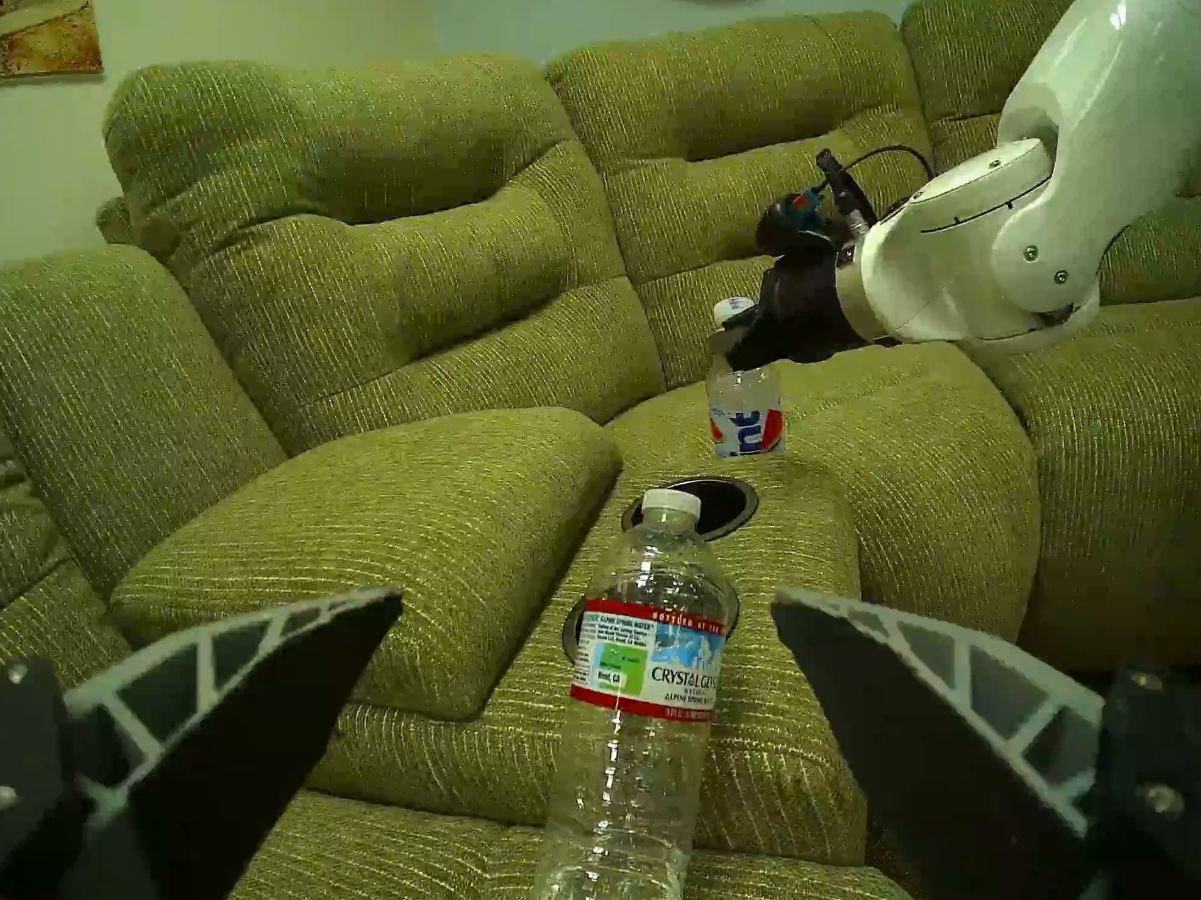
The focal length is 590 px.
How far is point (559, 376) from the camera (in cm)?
88.3
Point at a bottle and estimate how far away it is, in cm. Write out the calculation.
Position in the image: (662, 606)
Edge pixels: (566, 714), (707, 739)
Size in the image = √((707 − 566)² + (739 − 714)²) = 143 px
True size ≈ 5.8 cm
Distance = focal length × true size / size in the image = 590 × 5.8 / 143 = 23.9 cm
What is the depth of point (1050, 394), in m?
0.660
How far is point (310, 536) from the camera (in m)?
0.374
